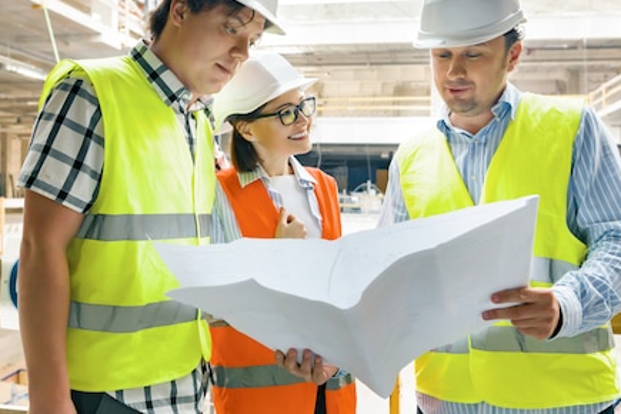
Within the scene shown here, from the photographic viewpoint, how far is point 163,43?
1167mm

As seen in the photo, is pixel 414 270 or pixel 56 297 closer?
pixel 414 270

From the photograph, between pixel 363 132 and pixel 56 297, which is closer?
pixel 56 297

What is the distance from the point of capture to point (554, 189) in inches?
42.6

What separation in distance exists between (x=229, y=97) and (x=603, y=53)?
1417 centimetres

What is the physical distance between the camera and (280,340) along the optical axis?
0.93 metres

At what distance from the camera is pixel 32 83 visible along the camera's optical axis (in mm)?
11941

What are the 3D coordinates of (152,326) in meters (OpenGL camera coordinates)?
(-0.28, -0.21, -1.05)

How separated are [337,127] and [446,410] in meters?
5.54

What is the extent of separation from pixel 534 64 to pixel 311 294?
1297 cm

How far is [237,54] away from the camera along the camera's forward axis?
1.14 metres

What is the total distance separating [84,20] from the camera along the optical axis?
7.99 metres

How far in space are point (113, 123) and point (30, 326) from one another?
0.35m

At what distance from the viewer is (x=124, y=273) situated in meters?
1.02

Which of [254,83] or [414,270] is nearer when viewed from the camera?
[414,270]

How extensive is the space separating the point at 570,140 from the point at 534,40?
393 inches

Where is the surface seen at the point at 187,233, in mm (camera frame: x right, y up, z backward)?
(-232, -50, -1119)

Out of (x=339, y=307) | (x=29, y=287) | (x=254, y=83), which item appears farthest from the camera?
(x=254, y=83)

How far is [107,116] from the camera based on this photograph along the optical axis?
0.99 metres

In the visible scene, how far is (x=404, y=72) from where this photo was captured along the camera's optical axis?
10.7 metres

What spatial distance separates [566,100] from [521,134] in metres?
0.11

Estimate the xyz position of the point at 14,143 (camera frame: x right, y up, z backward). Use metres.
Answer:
(-9.09, 1.96, -18.23)

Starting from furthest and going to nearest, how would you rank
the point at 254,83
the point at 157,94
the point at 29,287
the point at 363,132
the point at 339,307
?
the point at 363,132 > the point at 254,83 > the point at 157,94 > the point at 29,287 > the point at 339,307
